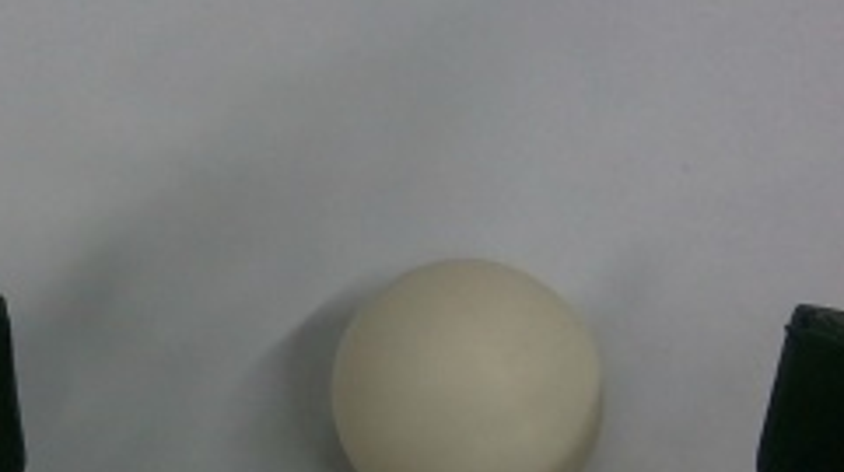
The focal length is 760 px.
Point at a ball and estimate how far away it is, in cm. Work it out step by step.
Location: (467, 393)
Endpoints: (330, 395), (600, 395)
Size in pixels = 600 - 330 = 270 px
Real size ~ 3.8 cm
Distance = focal length * real size / size in pixels = 760 * 3.8 / 270 = 10.7 cm
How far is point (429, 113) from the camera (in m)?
0.152
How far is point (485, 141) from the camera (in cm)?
15.0
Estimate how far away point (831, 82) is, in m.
0.153
